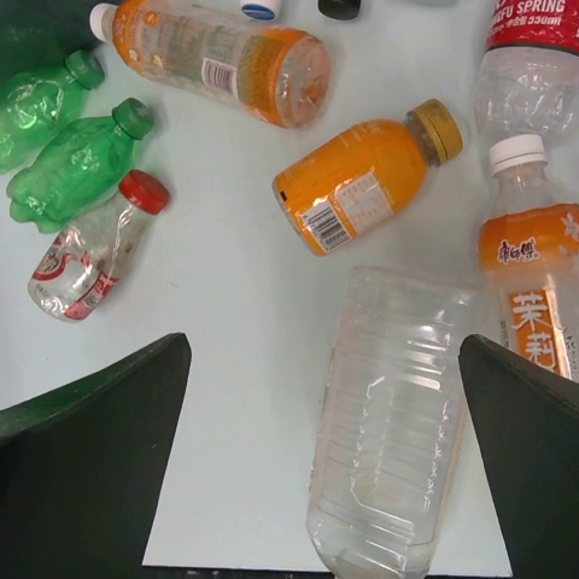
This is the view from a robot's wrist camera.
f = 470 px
- From the camera's view, is the stubby orange-filled bottle seen at 366,174 to the left of my hand? (Y/N)
= N
- Left or right: which way does the orange tea bottle seen at 267,69 travel to reach the stubby orange-filled bottle seen at 366,174 in this shot?
= right
- To get to the orange tea bottle seen at 267,69 in this view, which way must the gold cap seen at 433,115 slide, left or right?
= left
